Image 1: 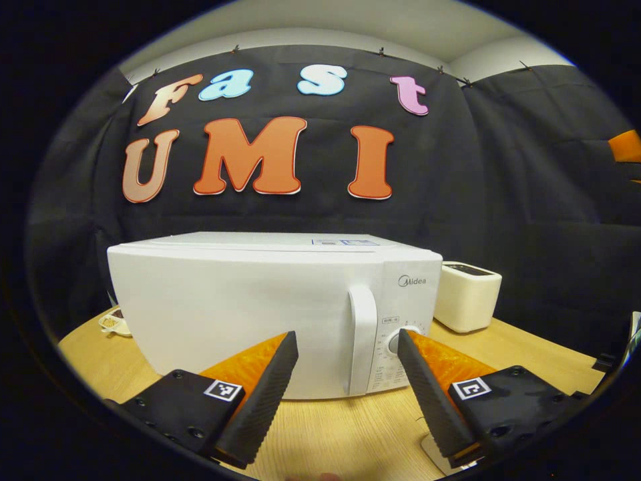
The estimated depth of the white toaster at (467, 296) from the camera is 35.7 centimetres.
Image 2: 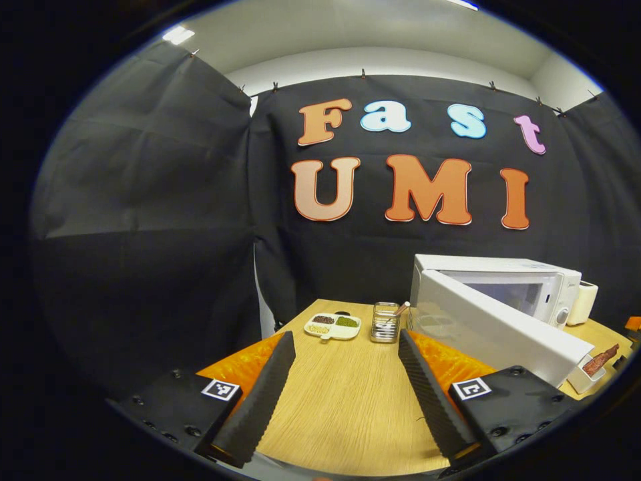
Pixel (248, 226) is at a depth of 103.6 centimetres.
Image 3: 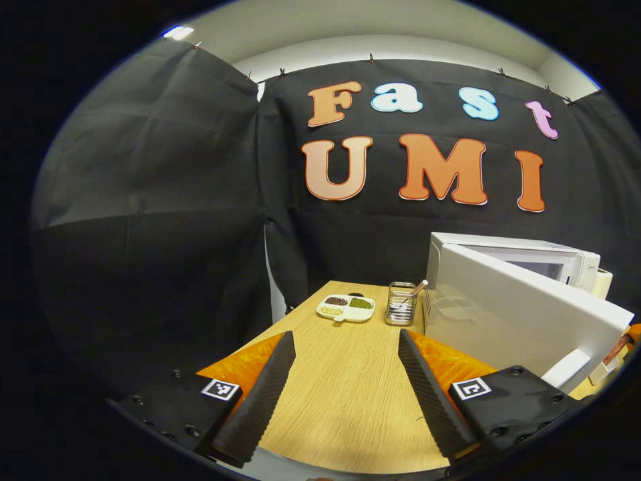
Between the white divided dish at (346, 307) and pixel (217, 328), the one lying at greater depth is pixel (217, 328).
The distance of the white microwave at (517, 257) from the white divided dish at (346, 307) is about 45.5 centimetres.
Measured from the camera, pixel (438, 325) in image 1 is 43.9 centimetres away.
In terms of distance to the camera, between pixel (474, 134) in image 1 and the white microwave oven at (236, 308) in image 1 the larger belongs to pixel (474, 134) in image 1.
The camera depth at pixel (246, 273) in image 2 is 98.6 centimetres.
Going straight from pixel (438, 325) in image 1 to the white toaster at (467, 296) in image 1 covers 14.0 centimetres.
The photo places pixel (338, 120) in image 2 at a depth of 88.5 centimetres.
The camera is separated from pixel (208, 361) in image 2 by 65.8 centimetres.
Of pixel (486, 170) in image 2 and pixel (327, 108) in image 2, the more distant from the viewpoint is pixel (327, 108) in image 2.
